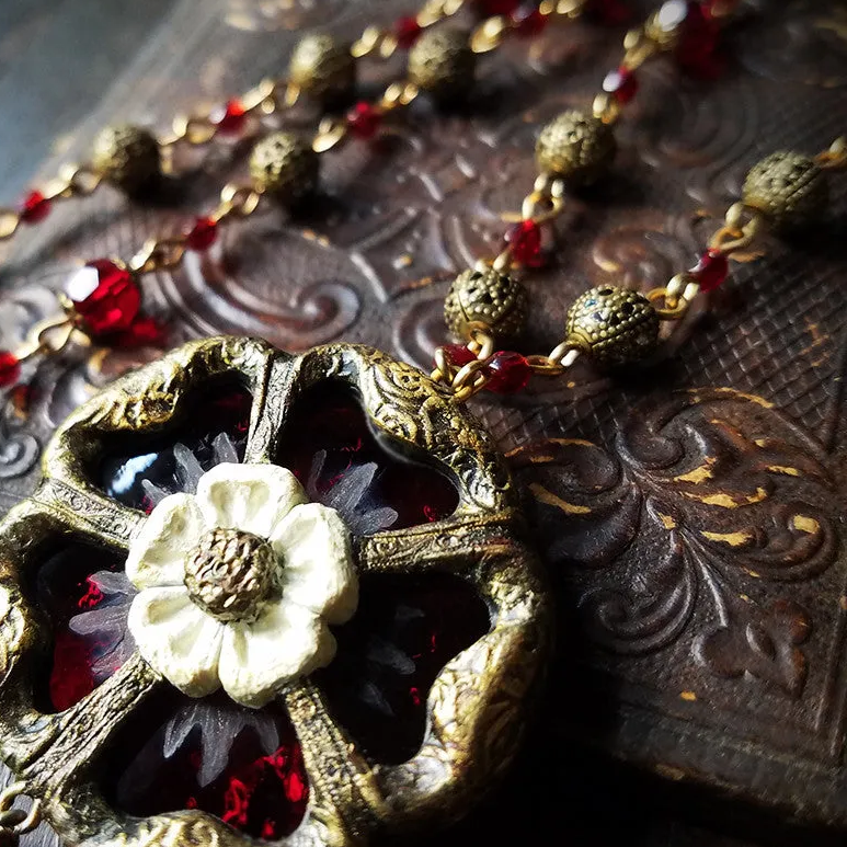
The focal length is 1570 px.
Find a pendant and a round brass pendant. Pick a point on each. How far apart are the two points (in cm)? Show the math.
Pendant: pixel (258, 625), depth ≈ 11.9 cm
Round brass pendant: pixel (310, 700), depth ≈ 11.6 cm
Offset across the image ≈ 0.7 cm
Depth offset = 11.9 − 11.6 = 0.3 cm
Distance = √(offset across the image² + depth offset²) = √(0.7² + 0.3²) = 0.8 cm
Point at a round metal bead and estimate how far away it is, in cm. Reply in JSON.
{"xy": [613, 325], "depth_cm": 13.7}
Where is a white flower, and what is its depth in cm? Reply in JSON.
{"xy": [241, 583], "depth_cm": 11.7}
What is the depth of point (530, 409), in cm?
14.0
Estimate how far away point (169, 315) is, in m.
0.156
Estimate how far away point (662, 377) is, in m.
0.141
